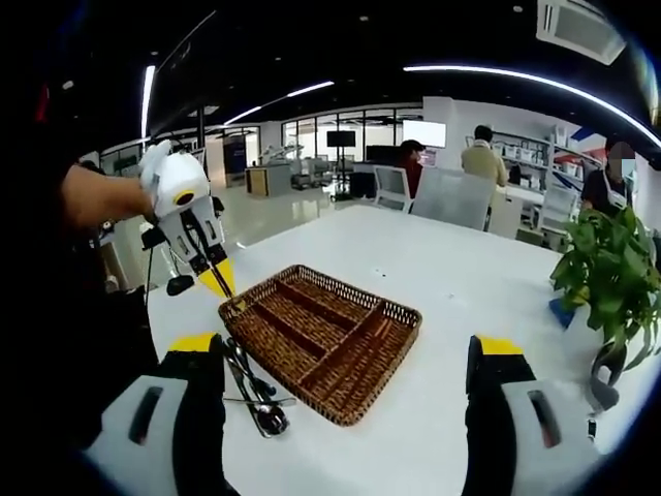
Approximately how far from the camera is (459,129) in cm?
389.6

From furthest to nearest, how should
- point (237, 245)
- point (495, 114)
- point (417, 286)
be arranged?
point (495, 114), point (237, 245), point (417, 286)

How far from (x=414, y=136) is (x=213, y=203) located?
10.477ft

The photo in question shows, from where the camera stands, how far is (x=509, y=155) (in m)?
3.380

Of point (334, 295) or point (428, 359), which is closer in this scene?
point (428, 359)

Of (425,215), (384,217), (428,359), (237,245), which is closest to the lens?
(428,359)

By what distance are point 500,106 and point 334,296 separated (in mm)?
5373

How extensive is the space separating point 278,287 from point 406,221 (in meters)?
0.746

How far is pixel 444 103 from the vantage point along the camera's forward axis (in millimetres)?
3903

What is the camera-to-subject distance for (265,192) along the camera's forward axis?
5.055 m

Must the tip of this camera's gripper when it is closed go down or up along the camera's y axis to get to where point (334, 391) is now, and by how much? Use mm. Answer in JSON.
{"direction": "down", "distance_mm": 184}

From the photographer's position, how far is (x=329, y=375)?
12.47 inches

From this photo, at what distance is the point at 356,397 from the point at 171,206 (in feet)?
1.188

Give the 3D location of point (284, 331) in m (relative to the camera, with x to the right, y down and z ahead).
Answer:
(-0.115, 0.179, 0.400)

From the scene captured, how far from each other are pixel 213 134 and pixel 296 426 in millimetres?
6963

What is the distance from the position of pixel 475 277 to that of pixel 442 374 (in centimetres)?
40.5

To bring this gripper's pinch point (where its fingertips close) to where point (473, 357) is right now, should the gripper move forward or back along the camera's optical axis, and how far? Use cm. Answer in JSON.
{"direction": "back", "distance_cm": 4.8}

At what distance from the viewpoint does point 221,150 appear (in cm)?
529.8

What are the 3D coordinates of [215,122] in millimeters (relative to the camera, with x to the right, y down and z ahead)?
(-3727, -3526, 4910)

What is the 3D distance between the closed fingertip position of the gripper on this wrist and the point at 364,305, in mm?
362

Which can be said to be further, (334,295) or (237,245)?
(237,245)

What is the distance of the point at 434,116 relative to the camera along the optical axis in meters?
4.137

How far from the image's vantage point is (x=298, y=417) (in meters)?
0.243

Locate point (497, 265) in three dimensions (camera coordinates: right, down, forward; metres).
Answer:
(0.579, 0.086, 0.659)

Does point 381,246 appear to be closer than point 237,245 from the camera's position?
Yes

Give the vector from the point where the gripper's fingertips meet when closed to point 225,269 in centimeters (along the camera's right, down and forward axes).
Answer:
(-15.3, -2.2, 11.0)

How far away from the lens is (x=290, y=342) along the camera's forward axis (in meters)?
0.387
